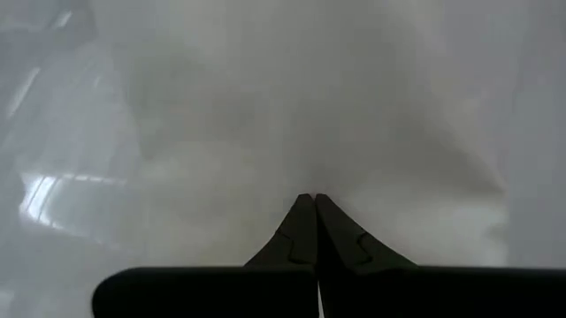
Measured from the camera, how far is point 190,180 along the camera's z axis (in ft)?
0.52

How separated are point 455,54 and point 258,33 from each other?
4.28 inches

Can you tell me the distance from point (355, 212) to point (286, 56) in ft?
0.31

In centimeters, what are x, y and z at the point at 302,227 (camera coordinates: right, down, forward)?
(0.5, 1.8, 7.7)

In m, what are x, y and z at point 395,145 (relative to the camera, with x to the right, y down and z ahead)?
(0.060, -0.008, 0.152)

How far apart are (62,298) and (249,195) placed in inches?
4.39

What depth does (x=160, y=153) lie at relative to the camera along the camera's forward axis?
0.539 ft

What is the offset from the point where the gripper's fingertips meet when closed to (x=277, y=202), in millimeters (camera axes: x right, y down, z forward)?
(-14, 4, 46)

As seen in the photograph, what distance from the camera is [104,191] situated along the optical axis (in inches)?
6.39

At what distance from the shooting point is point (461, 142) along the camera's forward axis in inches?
5.73

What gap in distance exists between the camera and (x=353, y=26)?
159mm

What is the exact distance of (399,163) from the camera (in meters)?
0.15

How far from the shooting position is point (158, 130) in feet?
0.55

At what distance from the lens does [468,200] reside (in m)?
0.14

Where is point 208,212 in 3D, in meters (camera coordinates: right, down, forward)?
(-0.041, 0.028, 0.154)

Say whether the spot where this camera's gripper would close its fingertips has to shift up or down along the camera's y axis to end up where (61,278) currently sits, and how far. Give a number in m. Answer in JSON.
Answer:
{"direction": "down", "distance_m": 0.044}

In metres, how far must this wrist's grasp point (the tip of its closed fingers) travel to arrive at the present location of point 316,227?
0.03

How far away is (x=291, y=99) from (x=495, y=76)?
0.11 m

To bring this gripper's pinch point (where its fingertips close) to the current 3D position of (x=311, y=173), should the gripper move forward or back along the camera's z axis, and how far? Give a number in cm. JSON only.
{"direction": "forward", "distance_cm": 4.9}

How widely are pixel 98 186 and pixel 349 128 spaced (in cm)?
14.7

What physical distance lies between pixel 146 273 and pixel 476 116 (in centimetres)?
16.5

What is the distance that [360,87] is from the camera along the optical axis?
0.16 meters
